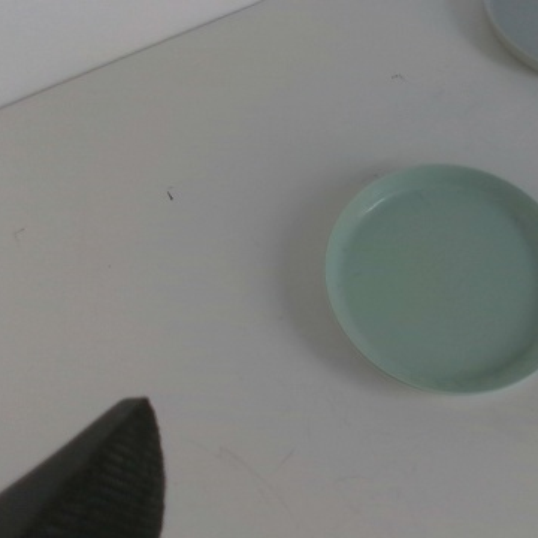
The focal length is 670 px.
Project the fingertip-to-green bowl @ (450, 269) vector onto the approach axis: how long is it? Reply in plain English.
About 0.39 m along the axis.
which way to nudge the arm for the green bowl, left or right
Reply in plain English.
I'm going with right.
